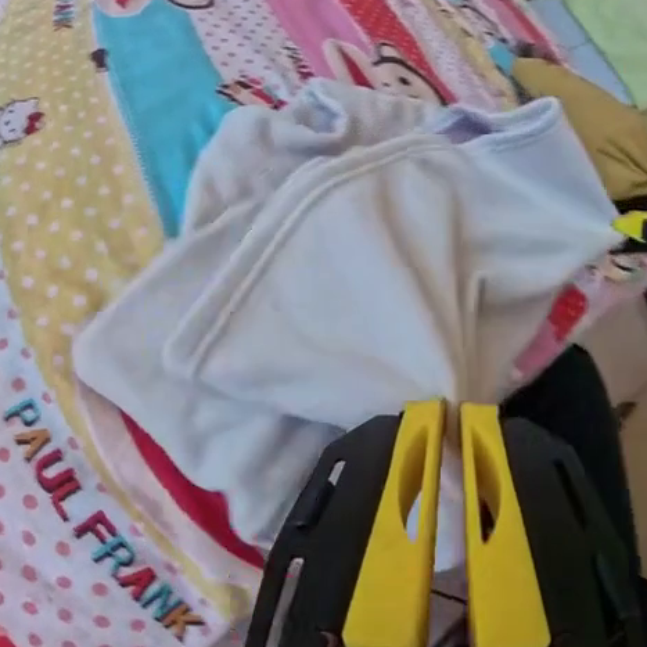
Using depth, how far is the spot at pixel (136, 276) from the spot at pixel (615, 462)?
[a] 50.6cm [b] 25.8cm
a
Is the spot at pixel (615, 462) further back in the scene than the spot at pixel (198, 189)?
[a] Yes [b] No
a
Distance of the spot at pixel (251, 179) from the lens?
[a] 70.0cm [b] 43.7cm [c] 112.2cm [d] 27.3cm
d
